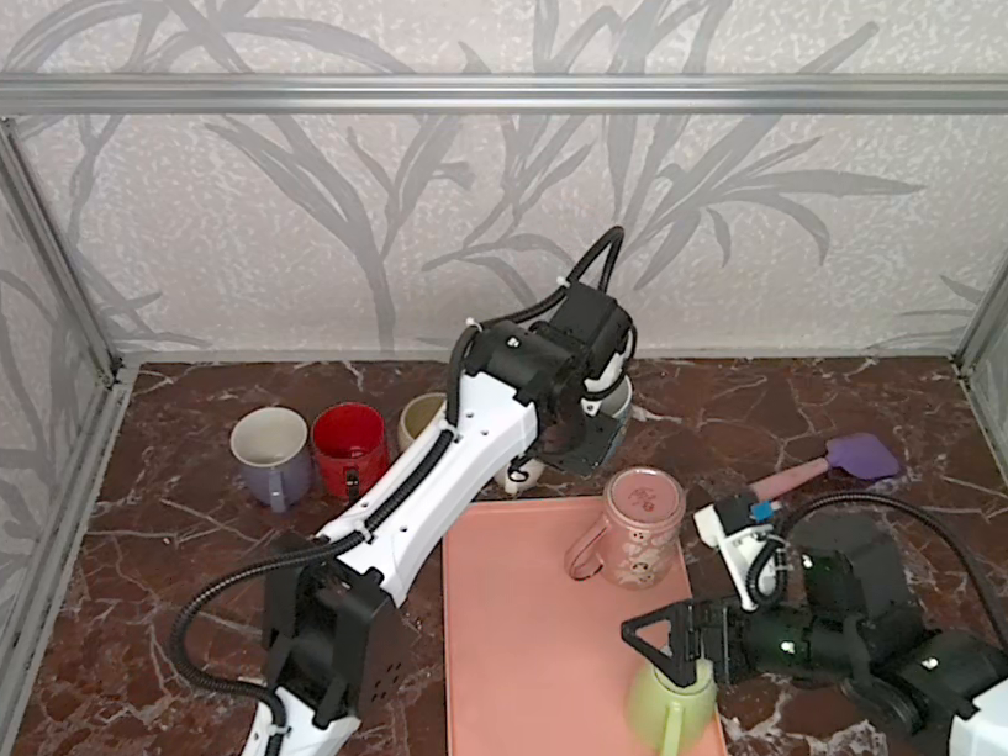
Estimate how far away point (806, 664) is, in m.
0.688
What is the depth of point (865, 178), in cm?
107.7
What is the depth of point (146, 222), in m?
1.113
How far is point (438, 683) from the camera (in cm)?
93.0
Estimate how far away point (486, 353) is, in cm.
69.0
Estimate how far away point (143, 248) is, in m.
1.141
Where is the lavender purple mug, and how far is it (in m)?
(270, 443), 1.061 m
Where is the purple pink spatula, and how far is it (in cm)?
(864, 455), 114.0 cm
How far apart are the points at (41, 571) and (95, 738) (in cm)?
27.0
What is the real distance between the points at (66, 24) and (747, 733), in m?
0.999
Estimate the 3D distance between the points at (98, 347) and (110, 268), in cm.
13.4
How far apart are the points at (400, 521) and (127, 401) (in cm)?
74.2
